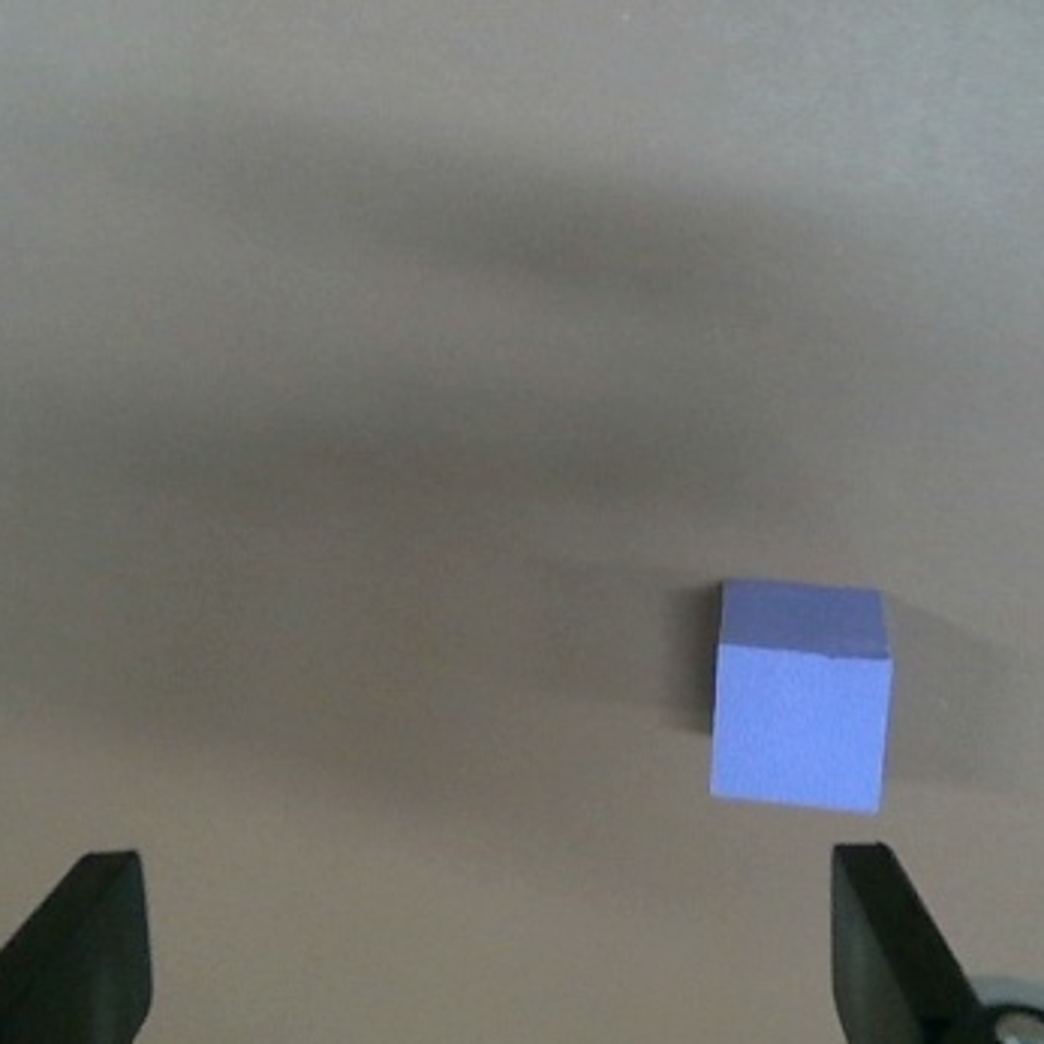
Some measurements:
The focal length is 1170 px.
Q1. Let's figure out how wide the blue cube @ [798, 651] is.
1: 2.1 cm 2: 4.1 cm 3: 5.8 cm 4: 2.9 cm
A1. 3: 5.8 cm

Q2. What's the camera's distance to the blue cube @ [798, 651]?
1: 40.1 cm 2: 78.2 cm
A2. 1: 40.1 cm

